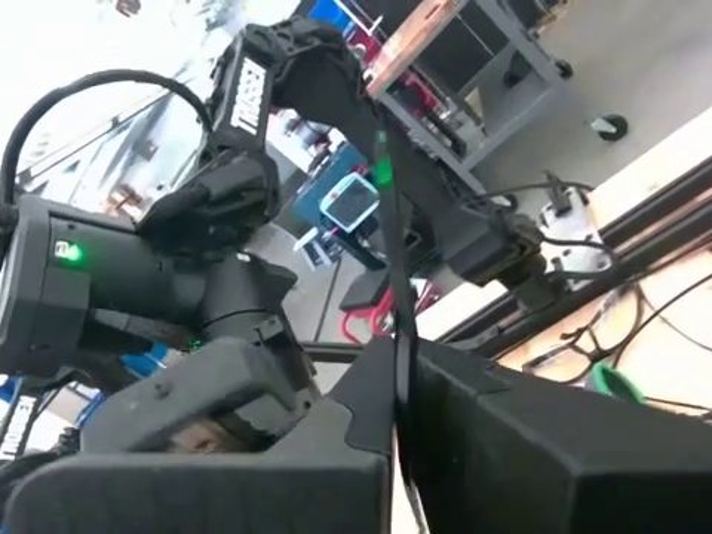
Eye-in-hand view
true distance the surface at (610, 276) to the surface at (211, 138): 0.43 m
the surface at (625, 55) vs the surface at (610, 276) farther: the surface at (625, 55)
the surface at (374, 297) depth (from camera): 2.40 m
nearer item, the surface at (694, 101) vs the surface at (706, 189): the surface at (706, 189)
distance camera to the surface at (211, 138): 0.30 m
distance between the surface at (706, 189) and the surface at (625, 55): 2.65 m
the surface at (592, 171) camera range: 2.21 m
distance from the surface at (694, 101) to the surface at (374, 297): 1.59 m
